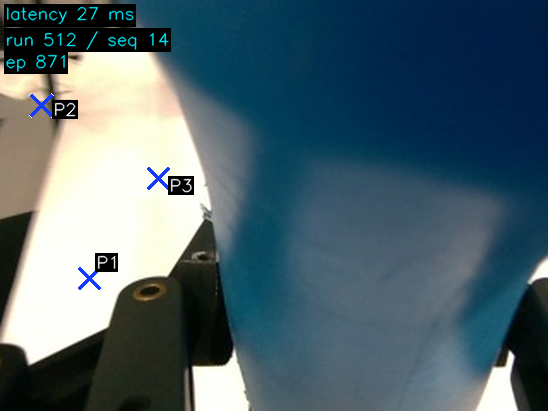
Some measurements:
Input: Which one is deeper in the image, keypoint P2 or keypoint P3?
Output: keypoint P2
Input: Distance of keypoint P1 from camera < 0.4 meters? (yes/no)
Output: yes
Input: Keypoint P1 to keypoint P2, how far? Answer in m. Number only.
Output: 1.697
